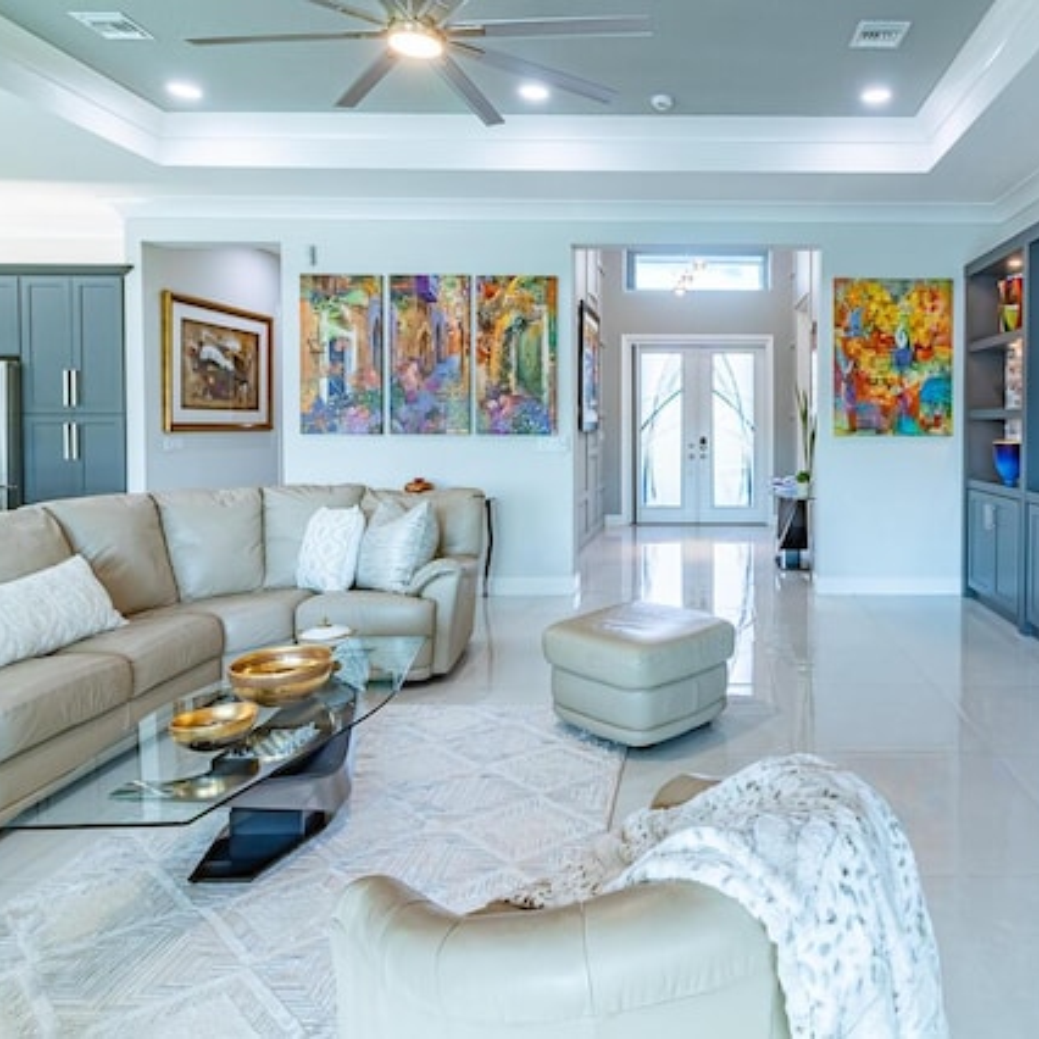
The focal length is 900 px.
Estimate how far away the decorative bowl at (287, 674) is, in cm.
288.7
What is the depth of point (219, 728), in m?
2.547
